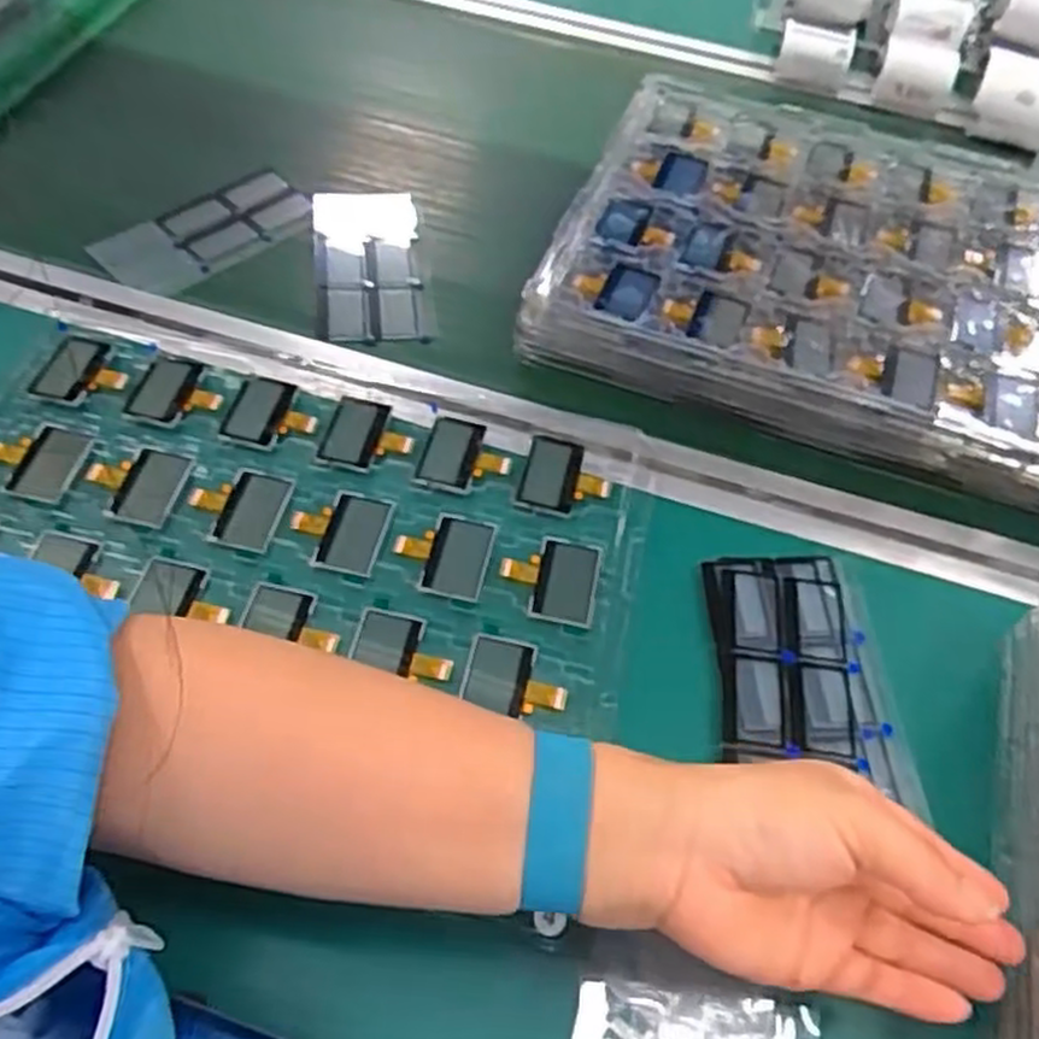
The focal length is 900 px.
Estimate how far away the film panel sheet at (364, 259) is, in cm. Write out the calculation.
Opposite edges: (371, 193), (371, 344)
Physical size ≈ 10.0 cm
Size in pixels = 344 - 193 = 151 px
Distance = focal length * physical size / size in pixels = 900 * 10.0 / 151 = 59.6 cm
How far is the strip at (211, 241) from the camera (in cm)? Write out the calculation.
Opposite edges: (113, 278), (307, 195)
Physical size ≈ 14.3 cm
Size in pixels = sqrt((307 - 113)^2 + (278 - 195)^2) = 211 px
Distance = focal length * physical size / size in pixels = 900 * 14.3 / 211 = 61.0 cm
